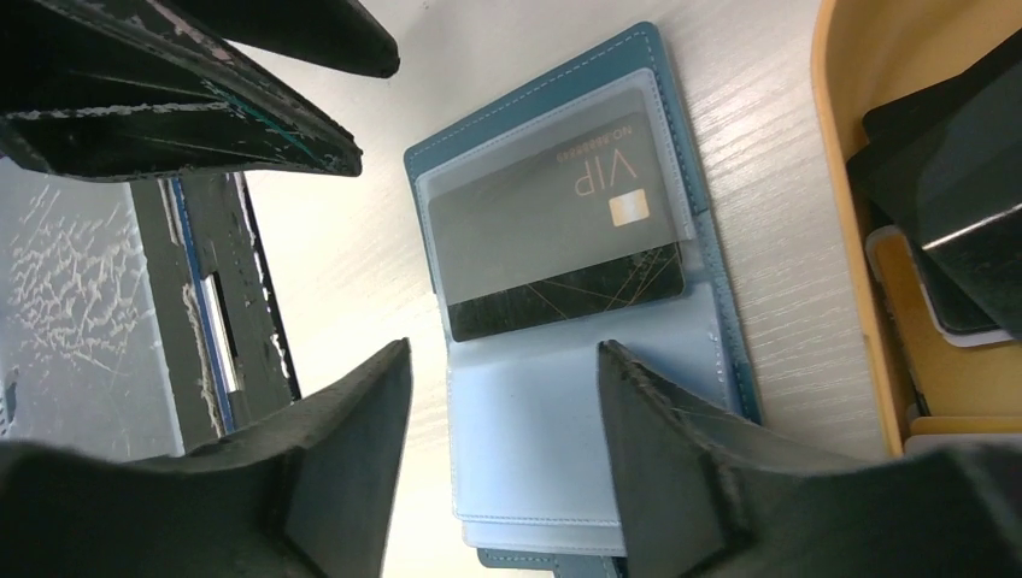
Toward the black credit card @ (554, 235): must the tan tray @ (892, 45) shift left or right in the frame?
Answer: left
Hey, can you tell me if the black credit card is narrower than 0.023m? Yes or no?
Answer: No
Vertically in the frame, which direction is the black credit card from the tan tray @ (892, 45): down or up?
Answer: down
